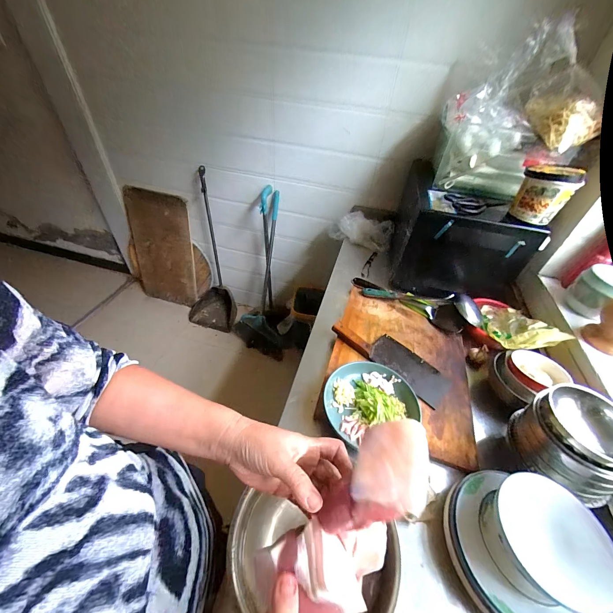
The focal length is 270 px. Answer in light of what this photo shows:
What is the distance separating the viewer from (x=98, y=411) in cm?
30.8

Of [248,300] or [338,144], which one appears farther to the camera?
[248,300]

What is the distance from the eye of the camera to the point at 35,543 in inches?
6.72

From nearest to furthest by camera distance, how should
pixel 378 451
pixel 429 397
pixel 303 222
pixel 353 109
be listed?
pixel 378 451
pixel 429 397
pixel 353 109
pixel 303 222

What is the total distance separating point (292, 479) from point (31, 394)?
0.23 metres

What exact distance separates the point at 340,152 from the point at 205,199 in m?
0.69

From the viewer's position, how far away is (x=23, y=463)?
178 mm

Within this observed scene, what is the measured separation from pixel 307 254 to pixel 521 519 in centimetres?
118.5

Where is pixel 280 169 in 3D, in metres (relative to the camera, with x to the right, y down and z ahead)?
(-0.104, -0.552, 1.098)

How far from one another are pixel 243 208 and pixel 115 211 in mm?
901

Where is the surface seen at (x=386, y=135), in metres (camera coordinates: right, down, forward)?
(0.277, -0.594, 0.950)

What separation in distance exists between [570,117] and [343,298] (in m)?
0.64

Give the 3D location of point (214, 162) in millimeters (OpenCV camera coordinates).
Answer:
(-384, -598, 1136)

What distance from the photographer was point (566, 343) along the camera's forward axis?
0.62 m

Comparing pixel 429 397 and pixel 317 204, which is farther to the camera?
pixel 317 204

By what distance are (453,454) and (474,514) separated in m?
0.10

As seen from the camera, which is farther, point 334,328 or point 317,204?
point 317,204

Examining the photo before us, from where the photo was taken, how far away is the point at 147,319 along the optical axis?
5.600 ft

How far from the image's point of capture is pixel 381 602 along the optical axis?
1.077ft

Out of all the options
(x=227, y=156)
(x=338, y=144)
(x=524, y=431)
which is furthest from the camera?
(x=227, y=156)

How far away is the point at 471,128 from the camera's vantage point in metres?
0.69

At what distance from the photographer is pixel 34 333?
0.24 m

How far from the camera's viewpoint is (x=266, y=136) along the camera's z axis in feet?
3.29
